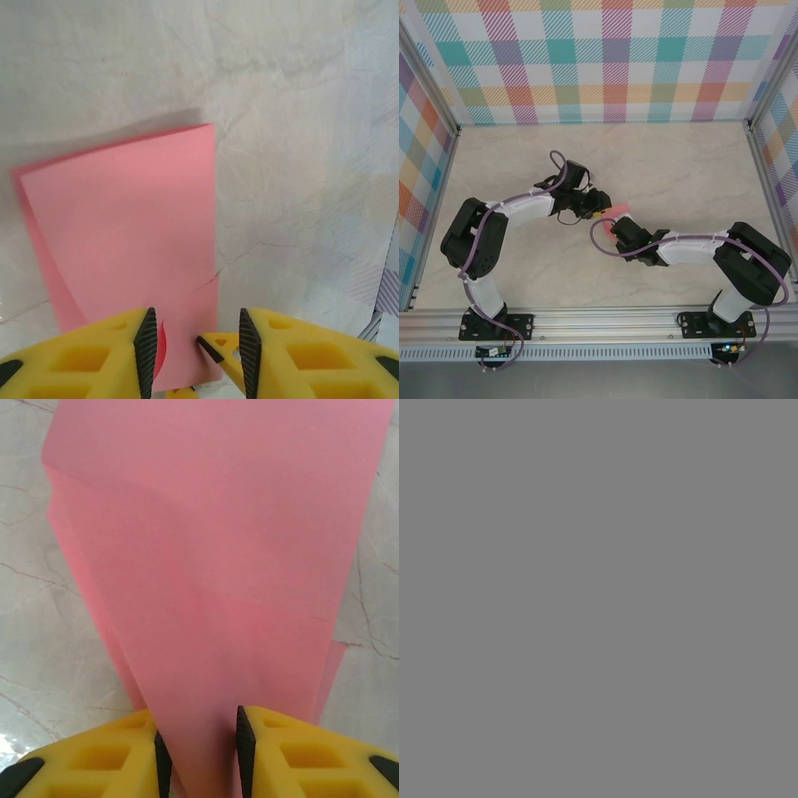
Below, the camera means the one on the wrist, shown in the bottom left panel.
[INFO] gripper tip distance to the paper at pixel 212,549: 5.1 cm
